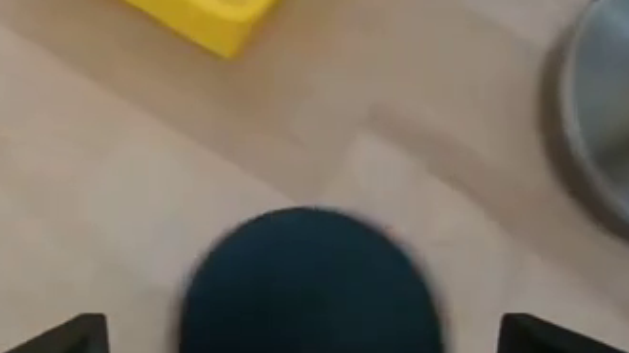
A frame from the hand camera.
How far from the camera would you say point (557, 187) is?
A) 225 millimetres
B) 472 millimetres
A
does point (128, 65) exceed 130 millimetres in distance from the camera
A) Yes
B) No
A
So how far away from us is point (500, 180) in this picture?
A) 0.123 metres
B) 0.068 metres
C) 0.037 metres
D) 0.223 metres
D
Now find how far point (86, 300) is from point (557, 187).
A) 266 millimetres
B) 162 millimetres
B
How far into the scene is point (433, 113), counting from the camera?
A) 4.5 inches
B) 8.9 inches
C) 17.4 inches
B
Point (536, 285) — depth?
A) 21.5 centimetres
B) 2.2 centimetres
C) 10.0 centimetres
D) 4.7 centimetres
A
